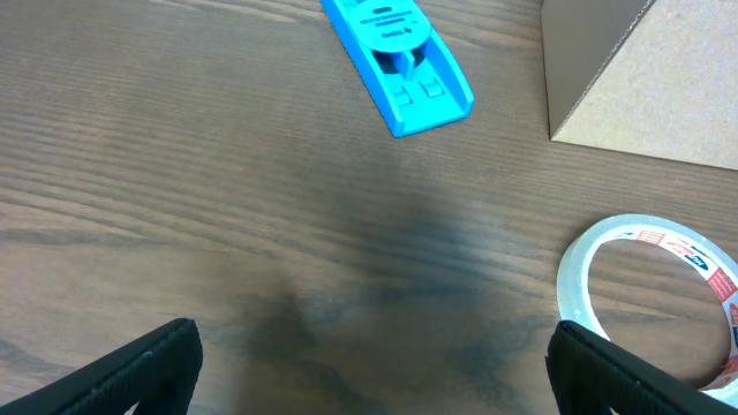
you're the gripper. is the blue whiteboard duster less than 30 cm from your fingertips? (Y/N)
Y.
